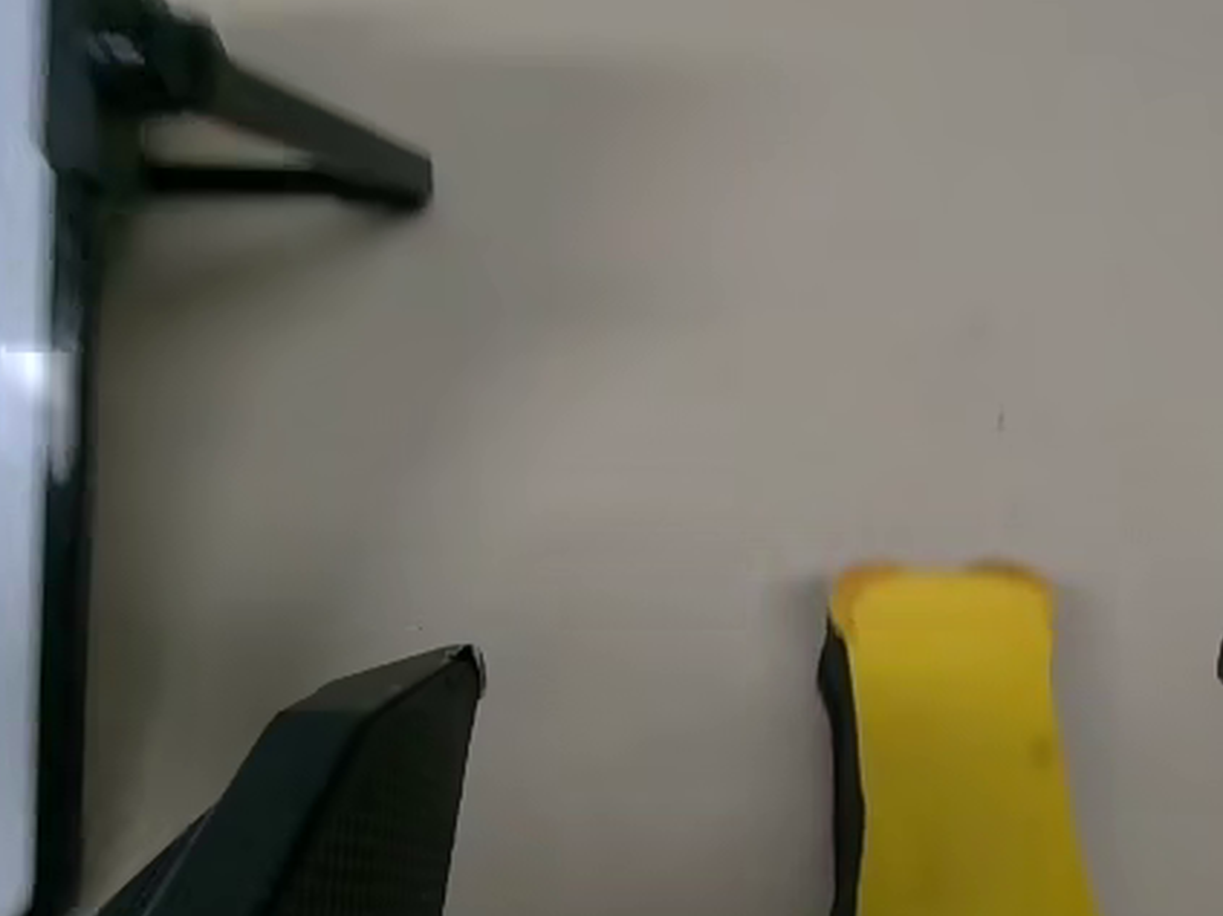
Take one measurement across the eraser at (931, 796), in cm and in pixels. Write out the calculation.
Physical size: about 3.7 cm
Edge pixels: (836, 799), (1070, 794)
Size in the image = sqrt((1070 - 836)^2 + (799 - 794)^2) = 234 px
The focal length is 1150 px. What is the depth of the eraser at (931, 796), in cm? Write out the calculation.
Distance = focal length * physical size / size in the image = 1150 * 3.7 / 234 = 18.2 cm
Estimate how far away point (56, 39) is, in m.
0.146
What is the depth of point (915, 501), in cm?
21.2
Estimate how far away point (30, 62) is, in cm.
15.1
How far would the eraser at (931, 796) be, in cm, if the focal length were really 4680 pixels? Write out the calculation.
Distance = focal length * physical size / size in the image = 4680 * 3.7 / 234 = 74.0 cm
